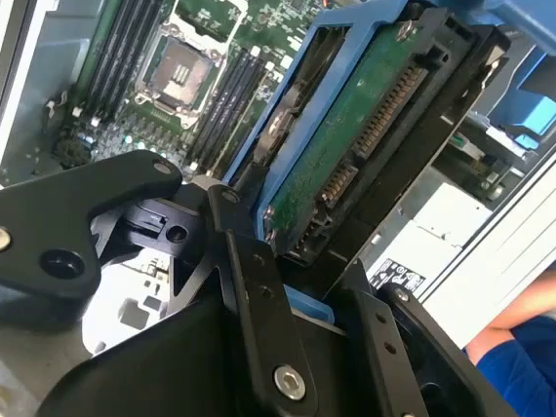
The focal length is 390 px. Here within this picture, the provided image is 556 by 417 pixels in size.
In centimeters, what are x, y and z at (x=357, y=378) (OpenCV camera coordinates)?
(1.7, 3.6, 8.0)

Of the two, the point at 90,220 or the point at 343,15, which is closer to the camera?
the point at 90,220

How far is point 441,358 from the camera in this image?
0.322 ft

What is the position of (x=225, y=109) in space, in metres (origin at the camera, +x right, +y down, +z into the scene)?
(-0.059, -0.111, 0.431)

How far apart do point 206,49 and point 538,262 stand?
1.898 feet

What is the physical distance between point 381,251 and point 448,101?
0.284 meters

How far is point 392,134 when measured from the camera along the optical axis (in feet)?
0.324

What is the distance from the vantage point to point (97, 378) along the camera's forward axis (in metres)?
0.055

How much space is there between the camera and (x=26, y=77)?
0.885 ft

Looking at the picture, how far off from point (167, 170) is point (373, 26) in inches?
2.85

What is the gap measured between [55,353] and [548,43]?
0.350 ft

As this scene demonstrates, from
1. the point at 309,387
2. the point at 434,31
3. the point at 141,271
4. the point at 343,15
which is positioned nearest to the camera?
the point at 309,387

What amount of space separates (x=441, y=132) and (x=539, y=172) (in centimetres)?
30.3

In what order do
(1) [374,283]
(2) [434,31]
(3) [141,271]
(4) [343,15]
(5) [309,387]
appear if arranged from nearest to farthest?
(5) [309,387], (2) [434,31], (4) [343,15], (3) [141,271], (1) [374,283]

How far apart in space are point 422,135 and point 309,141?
38mm

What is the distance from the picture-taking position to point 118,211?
0.284ft

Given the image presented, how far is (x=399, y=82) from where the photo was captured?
0.321ft

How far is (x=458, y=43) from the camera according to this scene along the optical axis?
0.300 feet

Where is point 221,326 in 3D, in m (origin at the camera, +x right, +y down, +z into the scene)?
(-0.011, 0.023, 0.075)

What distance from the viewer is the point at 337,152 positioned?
0.107 metres

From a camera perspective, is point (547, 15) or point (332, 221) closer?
point (547, 15)

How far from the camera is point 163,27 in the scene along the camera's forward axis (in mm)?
390

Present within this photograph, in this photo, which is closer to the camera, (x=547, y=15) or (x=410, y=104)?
(x=547, y=15)
